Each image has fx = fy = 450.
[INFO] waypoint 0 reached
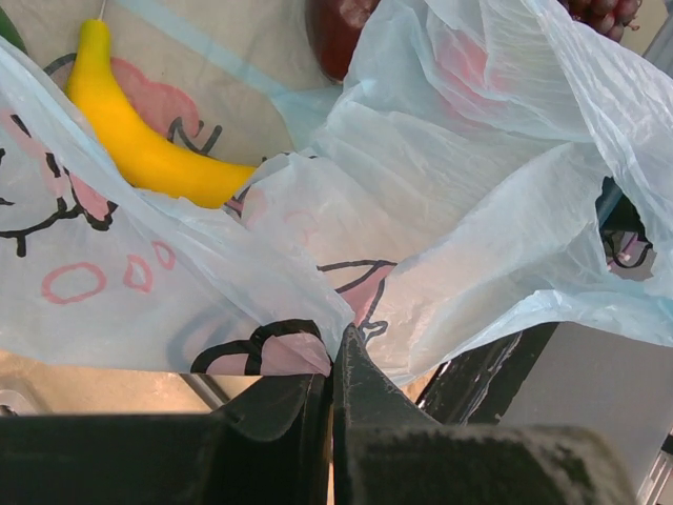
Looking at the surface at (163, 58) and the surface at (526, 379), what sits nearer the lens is the surface at (163, 58).
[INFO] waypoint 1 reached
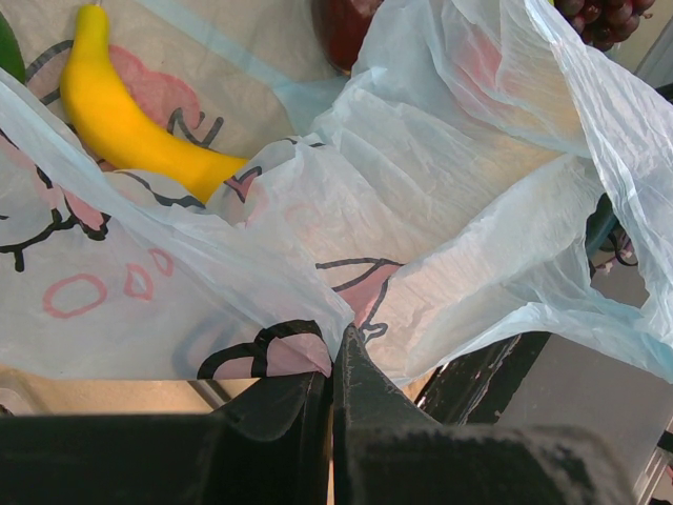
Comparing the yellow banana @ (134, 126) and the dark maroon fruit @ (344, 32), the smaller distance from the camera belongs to the yellow banana.
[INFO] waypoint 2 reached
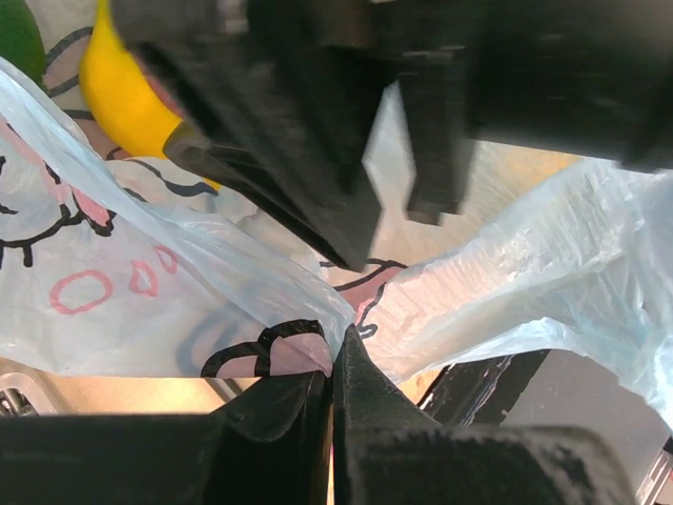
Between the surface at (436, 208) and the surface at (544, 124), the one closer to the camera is the surface at (544, 124).
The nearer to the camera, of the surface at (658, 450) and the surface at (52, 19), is the surface at (52, 19).
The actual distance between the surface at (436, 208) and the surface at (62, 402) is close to 26.3 centimetres.
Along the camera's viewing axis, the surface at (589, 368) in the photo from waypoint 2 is 53.7 centimetres out.
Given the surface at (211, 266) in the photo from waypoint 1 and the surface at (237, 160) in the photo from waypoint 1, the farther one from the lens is the surface at (237, 160) in the photo from waypoint 1.
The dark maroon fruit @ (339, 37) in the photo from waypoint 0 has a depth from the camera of 30.5 centimetres.
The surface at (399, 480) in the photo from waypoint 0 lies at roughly 3.1 centimetres from the camera.
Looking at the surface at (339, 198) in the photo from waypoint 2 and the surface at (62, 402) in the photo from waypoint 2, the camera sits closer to the surface at (339, 198) in the photo from waypoint 2.
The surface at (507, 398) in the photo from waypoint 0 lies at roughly 47.5 centimetres from the camera.
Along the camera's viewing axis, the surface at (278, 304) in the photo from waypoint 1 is 10.2 centimetres out.
